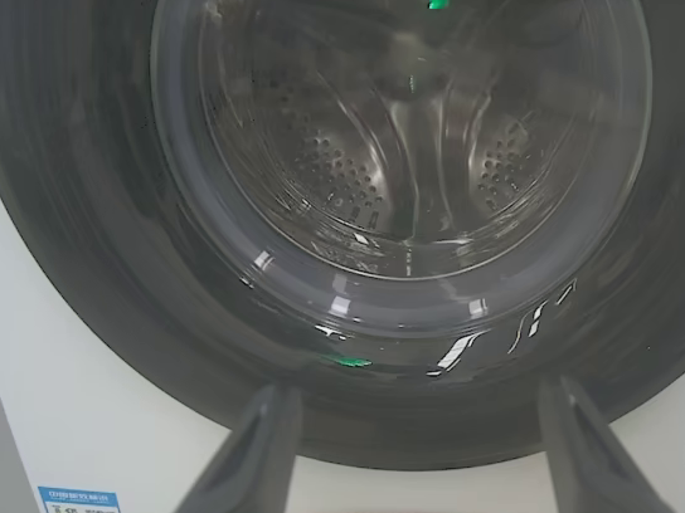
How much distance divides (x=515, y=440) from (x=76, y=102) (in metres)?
0.343

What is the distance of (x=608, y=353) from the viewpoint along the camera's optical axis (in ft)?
1.252

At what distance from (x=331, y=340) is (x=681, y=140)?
0.255m

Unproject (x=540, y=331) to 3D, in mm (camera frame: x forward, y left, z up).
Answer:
(400, -133, -51)

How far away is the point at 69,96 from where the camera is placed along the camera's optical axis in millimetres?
382

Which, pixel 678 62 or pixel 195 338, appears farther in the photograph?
pixel 195 338

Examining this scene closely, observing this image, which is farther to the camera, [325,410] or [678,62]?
[325,410]

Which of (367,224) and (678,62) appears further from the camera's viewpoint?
(367,224)

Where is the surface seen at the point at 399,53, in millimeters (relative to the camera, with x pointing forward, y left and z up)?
(400, -37, 125)

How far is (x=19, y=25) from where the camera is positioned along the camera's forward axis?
364mm

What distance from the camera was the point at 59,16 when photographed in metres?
0.366

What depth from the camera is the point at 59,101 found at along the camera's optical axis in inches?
15.02

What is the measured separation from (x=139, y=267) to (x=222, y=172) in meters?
0.081

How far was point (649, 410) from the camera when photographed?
0.442 m

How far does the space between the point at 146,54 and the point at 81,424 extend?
28.3 centimetres

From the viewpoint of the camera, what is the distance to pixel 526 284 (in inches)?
16.89

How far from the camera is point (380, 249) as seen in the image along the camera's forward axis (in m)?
0.458

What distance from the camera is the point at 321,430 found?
0.434 metres

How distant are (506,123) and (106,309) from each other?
0.285 metres

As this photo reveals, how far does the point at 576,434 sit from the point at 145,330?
1.225 feet

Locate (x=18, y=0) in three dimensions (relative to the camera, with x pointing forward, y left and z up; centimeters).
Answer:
(35.9, 16.4, 13.0)
